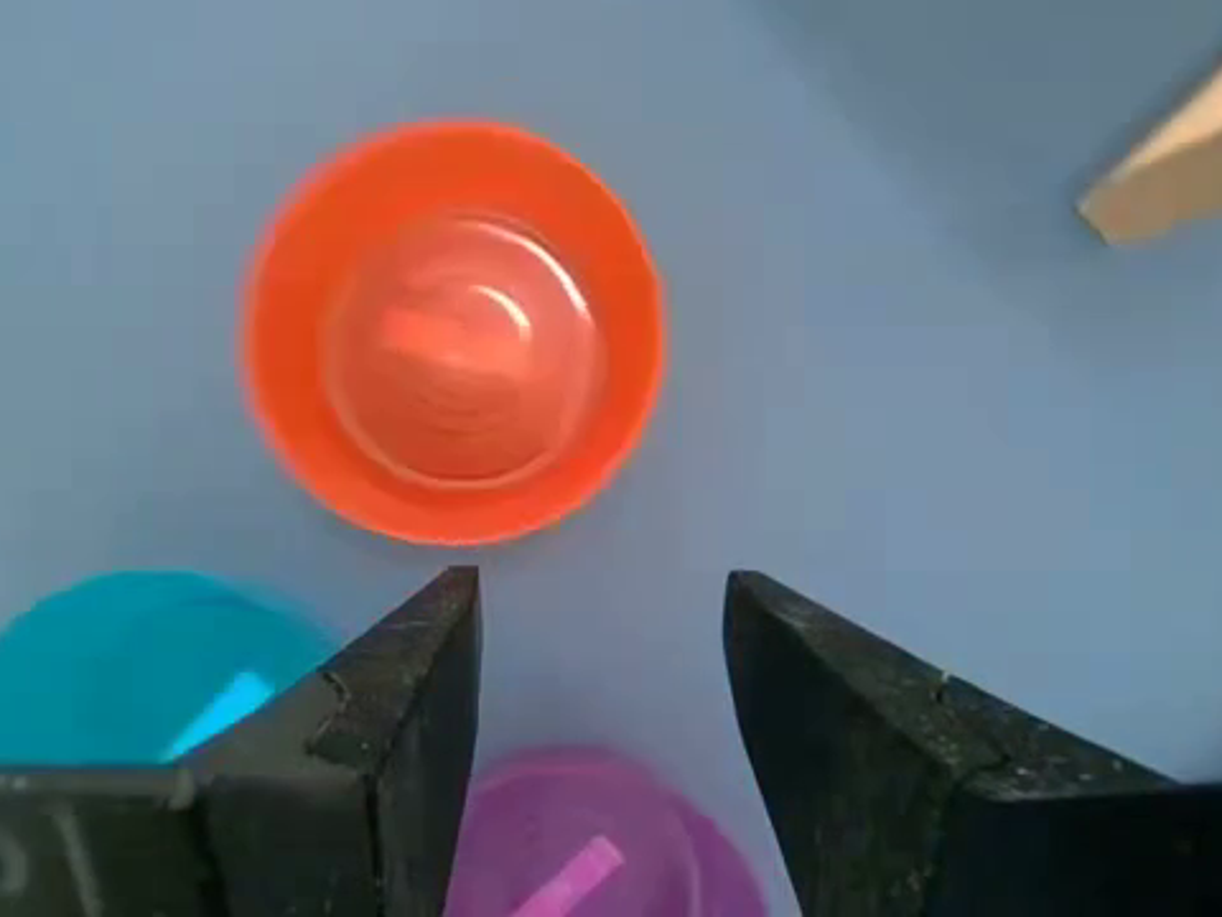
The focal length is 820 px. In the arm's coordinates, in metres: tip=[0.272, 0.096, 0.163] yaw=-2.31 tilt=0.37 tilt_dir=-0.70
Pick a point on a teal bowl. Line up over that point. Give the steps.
Teal bowl: pixel (148, 653)
Where the gripper would land: (566, 524)
Error right in the image: about -0.131 m
Error up in the image: about -0.040 m
Image right, in the arm's axes = (cos(yaw), sin(yaw)) = (cos(-2.31), sin(-2.31)) = (-0.674, -0.739)
Image up, in the arm's axes = (-sin(yaw), cos(yaw)) = (0.739, -0.674)
Move = error right * image right + error up * image up = -0.131 * (-0.674, -0.739) + (-0.040) * (0.739, -0.674) = (0.059, 0.124) m
Goal = tip + move = (0.272, 0.096) + (0.059, 0.124) = (0.331, 0.220) m
Length of the move = sqrt(0.059^2 + 0.124^2) = 0.137 m
Lined up to begin with (within 0.02 m)? 0.137 >= 0.02, so no
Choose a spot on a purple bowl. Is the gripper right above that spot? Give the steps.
Purple bowl: pixel (584, 844)
Where the gripper would land: (566, 524)
Error right in the image: about 0.005 m
Error up in the image: about -0.102 m
Image right, in the arm's axes = (cos(yaw), sin(yaw)) = (cos(-2.31), sin(-2.31)) = (-0.674, -0.739)
Image up, in the arm's axes = (-sin(yaw), cos(yaw)) = (0.739, -0.674)
Move = error right * image right + error up * image up = 0.005 * (-0.674, -0.739) + (-0.102) * (0.739, -0.674) = (-0.079, 0.065) m
Goal = tip + move = (0.272, 0.096) + (-0.079, 0.065) = (0.193, 0.161) m
Length of the move = sqrt((-0.079)^2 + 0.065^2) = 0.102 m
Lined up (within 0.02 m)? 0.102 >= 0.02, so no
